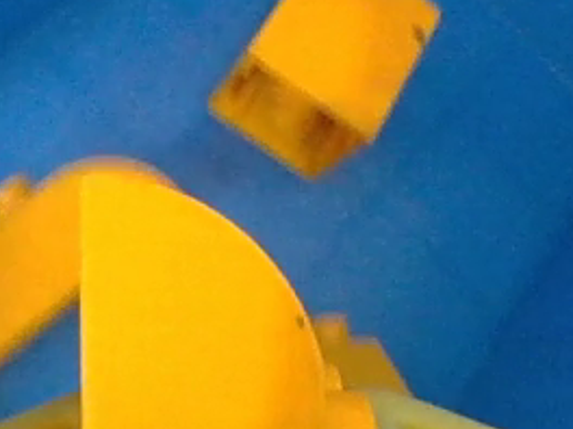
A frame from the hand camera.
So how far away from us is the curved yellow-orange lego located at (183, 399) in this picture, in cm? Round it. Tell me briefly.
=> Close to 7 centimeters.
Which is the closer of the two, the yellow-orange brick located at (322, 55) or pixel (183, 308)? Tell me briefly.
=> Pixel (183, 308).
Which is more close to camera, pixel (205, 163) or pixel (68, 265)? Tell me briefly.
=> It's pixel (68, 265).
